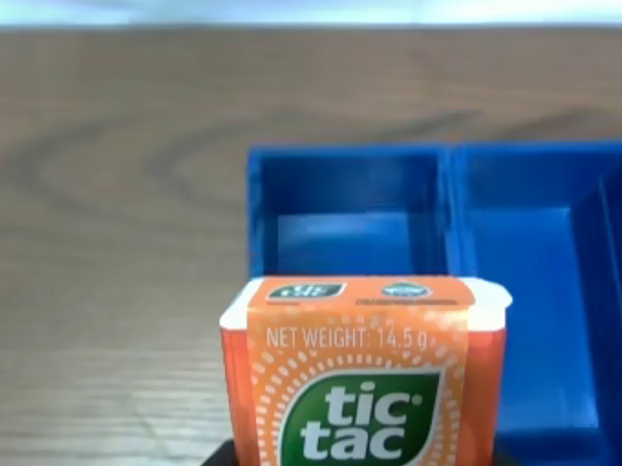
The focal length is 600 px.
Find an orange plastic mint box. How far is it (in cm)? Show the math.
Position in the image: (363, 357)
Edge pixels: (235, 432), (493, 432)
Size in pixels = 493 - 235 = 258 px
Actual size ≈ 3.2 cm
Distance from the camera = focal length × actual size / size in pixels = 600 × 3.2 / 258 = 7.4 cm
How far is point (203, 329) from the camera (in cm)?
34.0
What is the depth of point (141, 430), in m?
0.32
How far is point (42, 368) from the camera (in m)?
0.33
